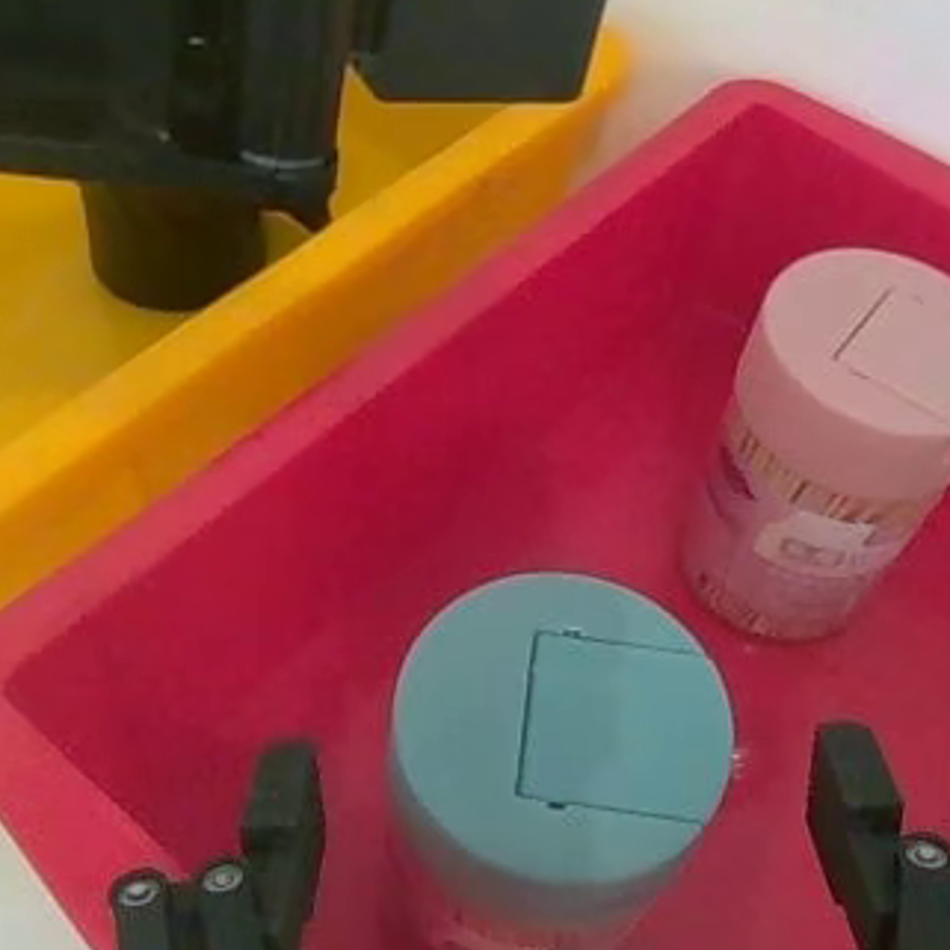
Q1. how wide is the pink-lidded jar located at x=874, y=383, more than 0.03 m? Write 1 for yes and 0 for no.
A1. 1

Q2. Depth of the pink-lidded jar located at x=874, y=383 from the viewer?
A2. 217 mm

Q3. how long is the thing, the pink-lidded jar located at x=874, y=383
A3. 90 mm

